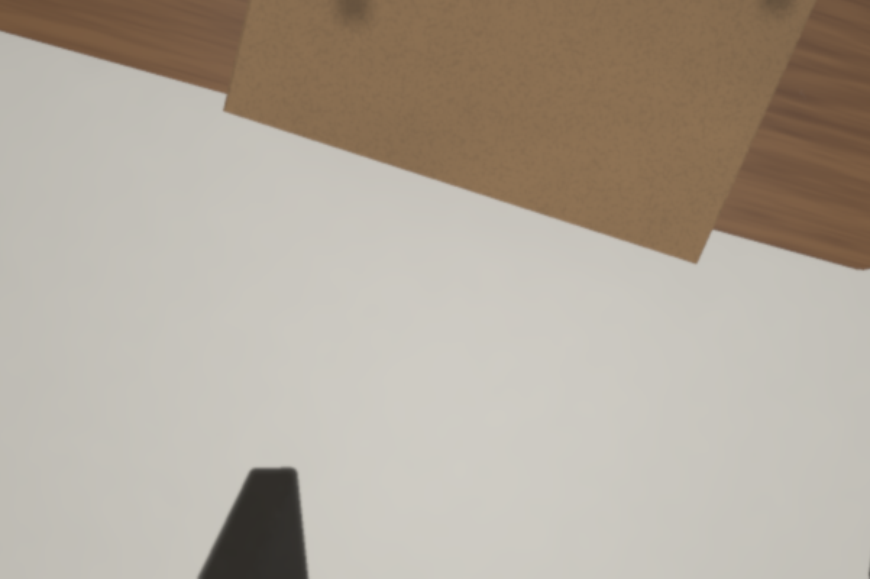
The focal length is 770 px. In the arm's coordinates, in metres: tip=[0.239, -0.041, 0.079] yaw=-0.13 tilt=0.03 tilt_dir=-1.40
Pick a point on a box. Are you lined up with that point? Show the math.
Box: pixel (540, 36)
Spot straight below the gripper: (524, 207)
Gap right in the picture ≈ 0.001 m
Gap up in the picture ≈ 0.058 m
Picture right, in the arm's axes = (cos(yaw), sin(yaw)) = (cos(-0.13), sin(-0.13)) = (0.992, -0.130)
Picture up, in the arm's axes = (-sin(yaw), cos(yaw)) = (0.130, 0.992)
Move = gap right · picture right + gap up · picture up = 0.001 · (0.992, -0.130) + 0.058 · (0.130, 0.992) = (0.009, 0.057) m
Goal = tip + move = (0.239, -0.041) + (0.009, 0.057) = (0.248, 0.016) m
Length of the move = √(0.009² + 0.057²) = 0.058 m
Lined up (within 0.02 m)? 0.058 ≥ 0.02, so no
